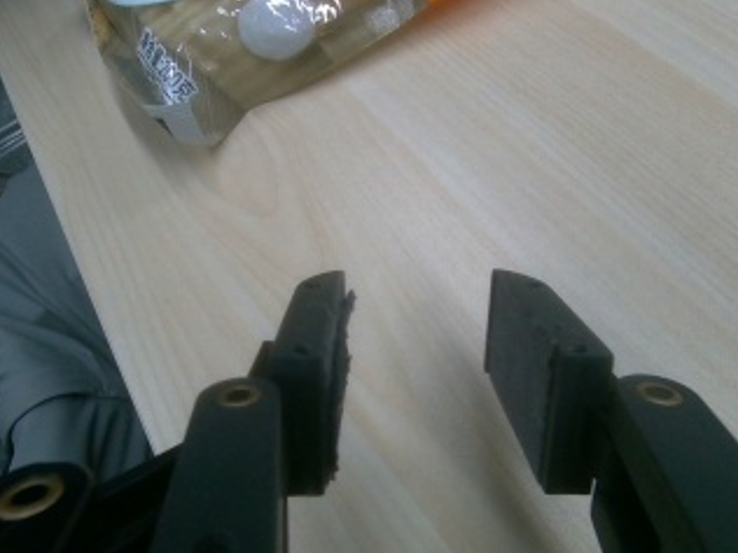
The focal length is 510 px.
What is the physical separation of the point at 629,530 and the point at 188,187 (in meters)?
0.16

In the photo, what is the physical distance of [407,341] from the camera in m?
0.14

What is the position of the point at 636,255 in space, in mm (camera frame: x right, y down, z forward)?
(72, -6, 136)

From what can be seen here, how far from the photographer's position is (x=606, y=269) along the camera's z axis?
136 mm

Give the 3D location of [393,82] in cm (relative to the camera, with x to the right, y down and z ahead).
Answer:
(0.9, -6.9, 17.9)

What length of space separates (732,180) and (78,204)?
0.21 meters

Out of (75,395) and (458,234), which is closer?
(458,234)

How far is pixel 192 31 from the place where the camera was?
0.18m

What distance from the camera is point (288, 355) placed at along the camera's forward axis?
0.242ft

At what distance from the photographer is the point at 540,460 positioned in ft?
0.25

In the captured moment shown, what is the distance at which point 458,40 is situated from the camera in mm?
182

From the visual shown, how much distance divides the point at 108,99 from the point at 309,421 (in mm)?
191

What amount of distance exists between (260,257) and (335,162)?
0.04m

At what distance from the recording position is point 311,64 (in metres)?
0.18

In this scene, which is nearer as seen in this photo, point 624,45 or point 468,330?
point 468,330

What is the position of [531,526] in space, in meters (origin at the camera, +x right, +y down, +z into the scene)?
(0.037, 0.057, 0.114)

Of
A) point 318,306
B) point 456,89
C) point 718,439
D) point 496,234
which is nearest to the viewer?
point 718,439

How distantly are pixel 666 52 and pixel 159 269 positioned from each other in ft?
0.58

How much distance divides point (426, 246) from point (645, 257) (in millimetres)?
59

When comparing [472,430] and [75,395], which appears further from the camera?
[75,395]

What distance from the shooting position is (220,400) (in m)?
0.07

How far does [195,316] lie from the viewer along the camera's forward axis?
15.6 centimetres

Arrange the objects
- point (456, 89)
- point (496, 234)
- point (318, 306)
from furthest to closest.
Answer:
point (456, 89) > point (496, 234) > point (318, 306)
